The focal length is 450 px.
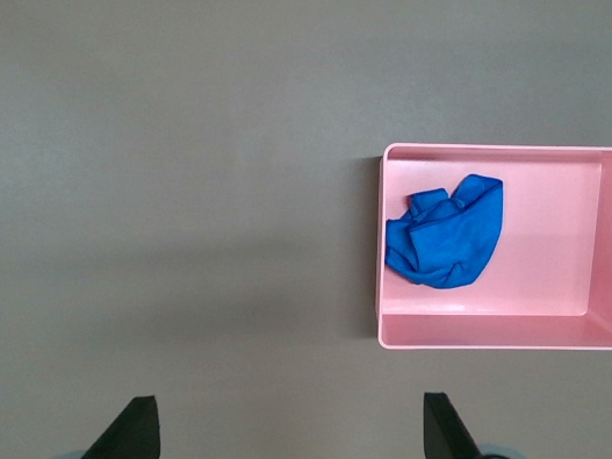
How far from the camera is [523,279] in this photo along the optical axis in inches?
24.19

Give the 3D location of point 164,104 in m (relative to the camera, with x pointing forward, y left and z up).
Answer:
(0.600, 0.186, 0.165)

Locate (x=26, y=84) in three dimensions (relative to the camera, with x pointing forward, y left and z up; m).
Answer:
(0.603, 0.368, 0.191)

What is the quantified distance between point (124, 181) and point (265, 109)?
21.4 centimetres

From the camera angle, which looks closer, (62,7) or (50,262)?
(62,7)

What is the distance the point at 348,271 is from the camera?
622 millimetres

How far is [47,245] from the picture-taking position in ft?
2.071

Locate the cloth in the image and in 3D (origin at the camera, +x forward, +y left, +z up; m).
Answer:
[447,230], at (0.570, -0.182, -0.002)

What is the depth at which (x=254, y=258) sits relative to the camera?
62.3cm

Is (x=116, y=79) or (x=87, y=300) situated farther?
(x=87, y=300)

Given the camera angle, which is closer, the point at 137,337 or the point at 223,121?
the point at 223,121

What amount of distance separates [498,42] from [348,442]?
0.594m

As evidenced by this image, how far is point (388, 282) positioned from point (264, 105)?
0.293m

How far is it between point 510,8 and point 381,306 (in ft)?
1.357

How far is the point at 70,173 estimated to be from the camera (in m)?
0.617

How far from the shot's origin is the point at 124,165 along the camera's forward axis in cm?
61.3

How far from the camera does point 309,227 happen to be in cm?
61.5

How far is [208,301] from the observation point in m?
0.634
